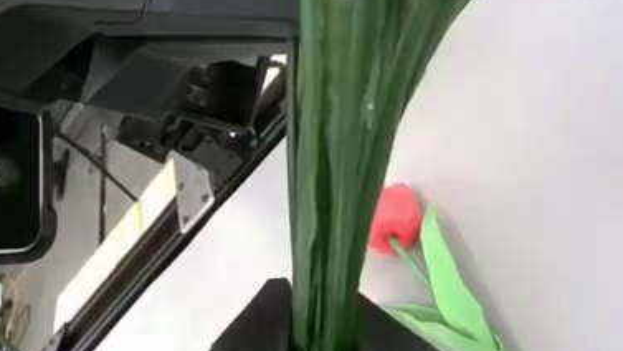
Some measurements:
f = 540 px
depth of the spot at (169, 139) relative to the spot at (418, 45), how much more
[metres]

That's about 0.380 meters.

